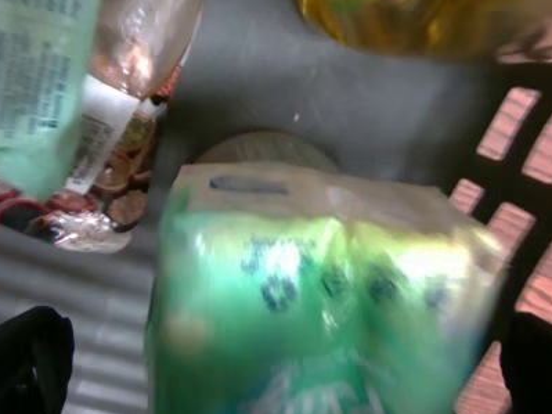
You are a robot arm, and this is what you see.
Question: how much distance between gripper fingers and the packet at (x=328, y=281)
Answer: 1.5 inches.

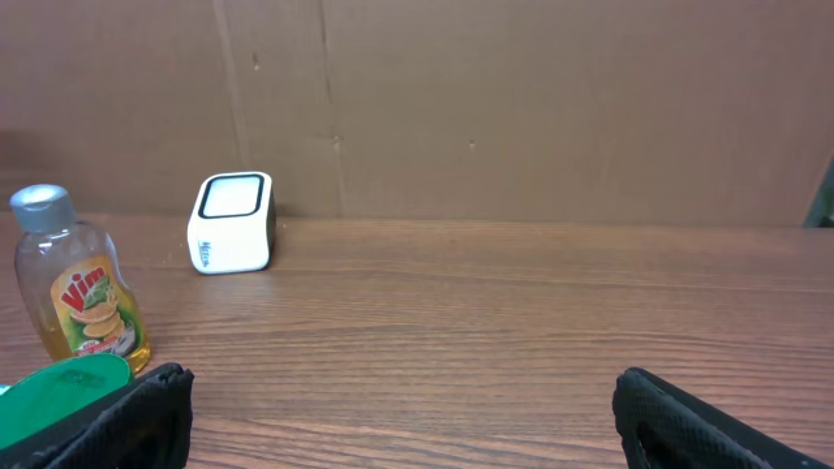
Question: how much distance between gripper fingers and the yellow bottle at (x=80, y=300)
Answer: 12.7 inches.

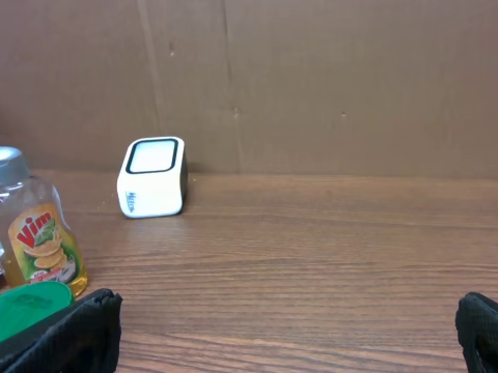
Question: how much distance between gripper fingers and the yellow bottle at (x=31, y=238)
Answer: 12.7 inches.

